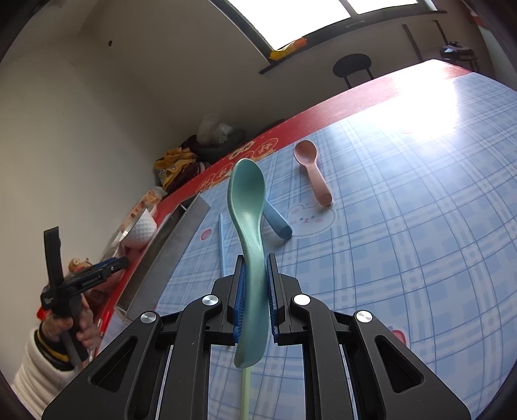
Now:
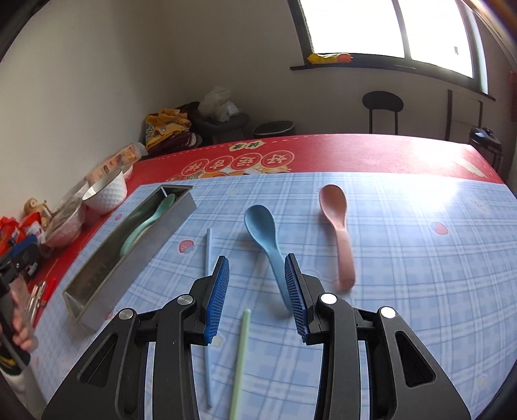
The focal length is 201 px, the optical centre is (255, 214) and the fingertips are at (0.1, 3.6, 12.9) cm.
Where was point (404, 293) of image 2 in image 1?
[382, 188]
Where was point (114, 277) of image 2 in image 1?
[153, 273]
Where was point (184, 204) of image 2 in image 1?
[198, 206]
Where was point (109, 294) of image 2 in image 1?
[152, 288]
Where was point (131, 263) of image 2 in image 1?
[166, 260]
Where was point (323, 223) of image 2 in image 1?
[303, 171]
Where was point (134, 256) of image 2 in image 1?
[167, 253]
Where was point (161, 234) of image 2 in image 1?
[185, 233]
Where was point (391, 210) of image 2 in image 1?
[358, 137]
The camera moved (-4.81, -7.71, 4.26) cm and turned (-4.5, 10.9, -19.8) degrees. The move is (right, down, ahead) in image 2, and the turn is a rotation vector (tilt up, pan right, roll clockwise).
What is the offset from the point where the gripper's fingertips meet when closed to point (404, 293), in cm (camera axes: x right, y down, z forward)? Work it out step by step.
Same point in image 1: (382, 188)
Lens distortion: too large to triangulate
Depth ≈ 14.2 cm
Right of the camera ≈ 14.4 cm
Down from the camera ≈ 7.6 cm
Offset = (right, down, depth) − fingertips = (14.4, 7.6, 14.2) − (0.1, 3.6, 12.9) = (14.3, 4.0, 1.3) cm
Between the fingers? no
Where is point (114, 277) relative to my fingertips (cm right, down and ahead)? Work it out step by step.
Same point in image 1: (153, 273)
Lens distortion: too large to triangulate
Depth ≈ 20.3 cm
Right of the camera ≈ -18.1 cm
Down from the camera ≈ 8.1 cm
Offset = (right, down, depth) − fingertips = (-18.1, 8.1, 20.3) − (0.1, 3.6, 12.9) = (-18.2, 4.5, 7.4) cm
Between the fingers? no
